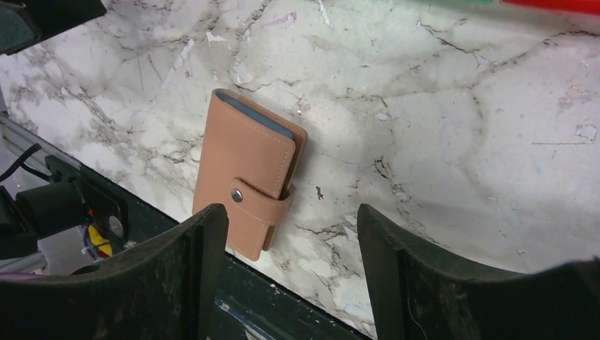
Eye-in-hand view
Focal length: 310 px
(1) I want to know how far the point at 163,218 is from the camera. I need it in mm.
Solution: 323 millimetres.
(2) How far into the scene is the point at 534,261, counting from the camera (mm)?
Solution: 143 millimetres.
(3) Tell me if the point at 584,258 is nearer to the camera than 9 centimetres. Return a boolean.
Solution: False
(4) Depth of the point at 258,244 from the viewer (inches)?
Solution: 9 inches.
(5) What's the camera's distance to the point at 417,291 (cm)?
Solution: 7 centimetres.
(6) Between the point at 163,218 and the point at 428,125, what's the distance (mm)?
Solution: 280 millimetres.
